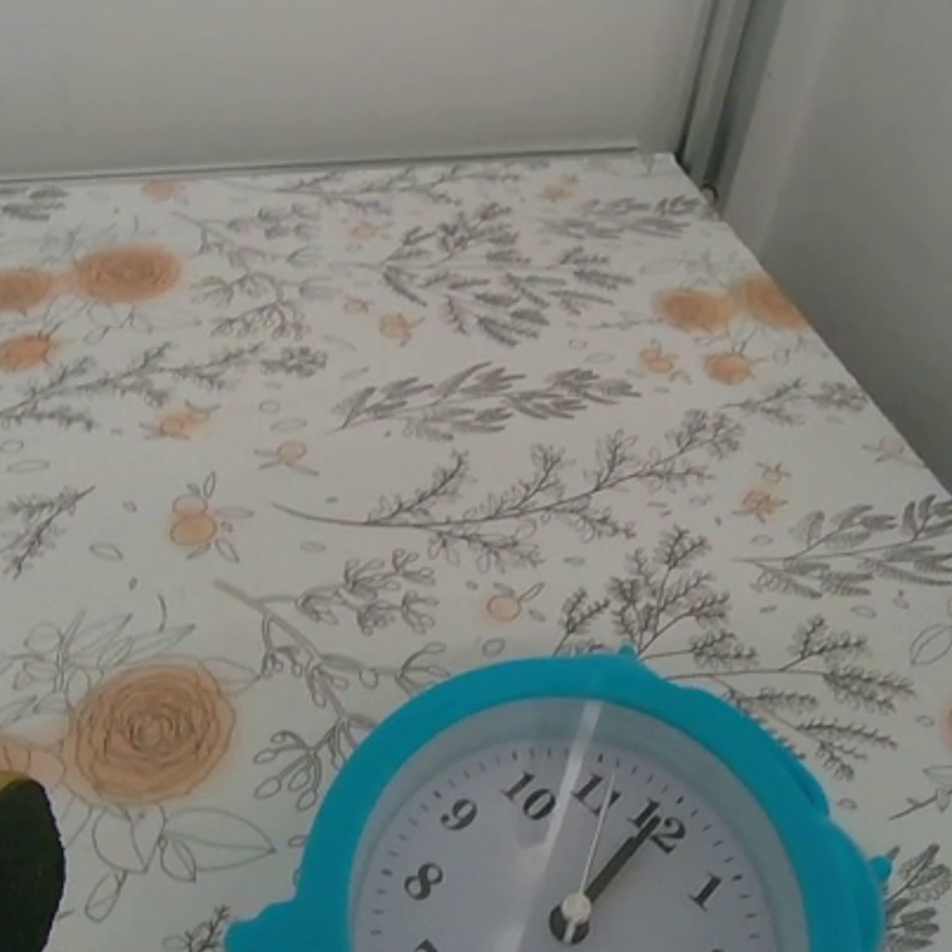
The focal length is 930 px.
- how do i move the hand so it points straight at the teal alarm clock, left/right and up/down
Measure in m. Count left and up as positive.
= [-0.010, -0.081]
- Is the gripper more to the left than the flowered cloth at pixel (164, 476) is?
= No.
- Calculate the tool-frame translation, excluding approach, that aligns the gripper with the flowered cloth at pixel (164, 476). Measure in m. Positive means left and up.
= [0.110, -0.054]
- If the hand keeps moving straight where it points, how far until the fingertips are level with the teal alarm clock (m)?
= 0.068
